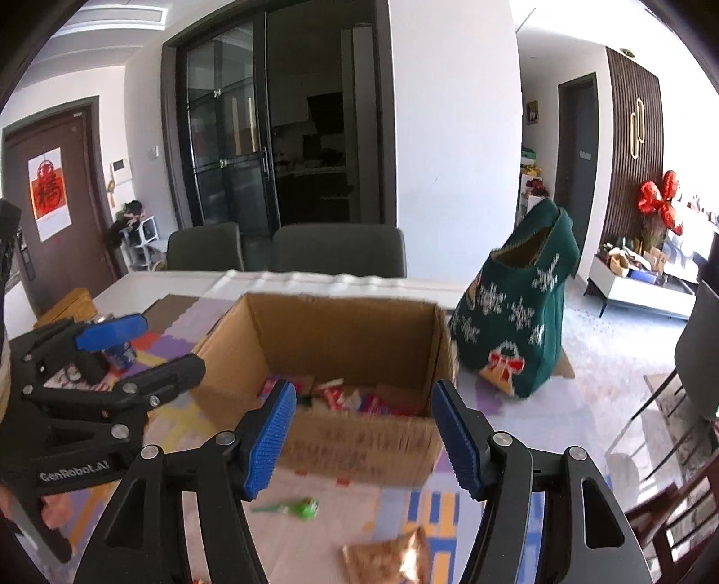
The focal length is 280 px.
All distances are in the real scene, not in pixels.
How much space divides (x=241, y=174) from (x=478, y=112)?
4.556 feet

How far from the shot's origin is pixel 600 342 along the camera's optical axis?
1392 mm

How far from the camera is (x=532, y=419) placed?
0.305m

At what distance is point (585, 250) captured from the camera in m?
1.924

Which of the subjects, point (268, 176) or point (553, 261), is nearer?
point (553, 261)

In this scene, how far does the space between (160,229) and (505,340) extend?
2.310 metres

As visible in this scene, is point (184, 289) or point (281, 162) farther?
point (281, 162)

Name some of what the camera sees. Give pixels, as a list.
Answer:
- golden-brown packet (387, 557)

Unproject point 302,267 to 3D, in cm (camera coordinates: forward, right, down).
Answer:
(72.5, -16.3, -11.1)

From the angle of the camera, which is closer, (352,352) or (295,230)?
(352,352)

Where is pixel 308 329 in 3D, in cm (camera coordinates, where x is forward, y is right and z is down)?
(32.7, -6.6, 2.4)

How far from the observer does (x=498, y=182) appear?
1.101 m

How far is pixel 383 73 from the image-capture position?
0.910m

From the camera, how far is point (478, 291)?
1.051 ft

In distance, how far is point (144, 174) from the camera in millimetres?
1425

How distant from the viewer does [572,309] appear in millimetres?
1731

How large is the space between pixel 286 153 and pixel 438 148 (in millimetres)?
2850

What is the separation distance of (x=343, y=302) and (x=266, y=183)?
1.459 meters
